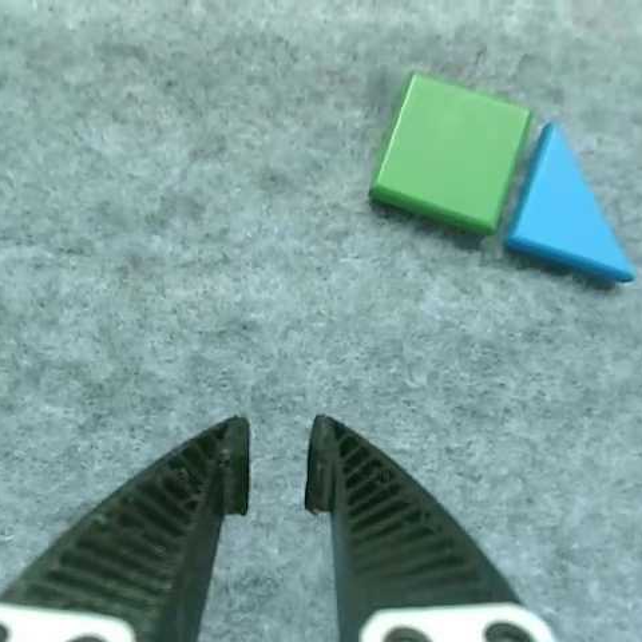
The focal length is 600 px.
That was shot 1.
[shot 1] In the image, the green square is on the right.
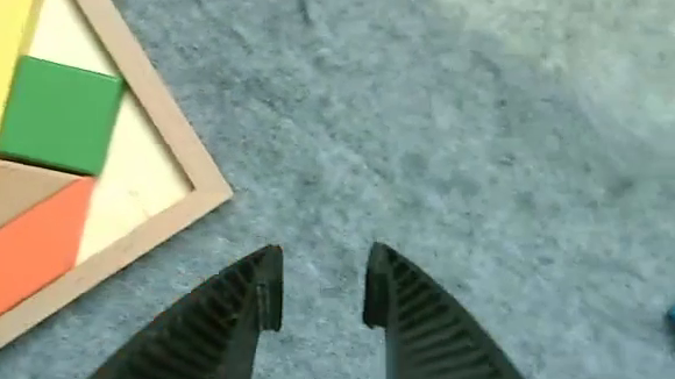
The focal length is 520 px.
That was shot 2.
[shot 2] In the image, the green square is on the left.
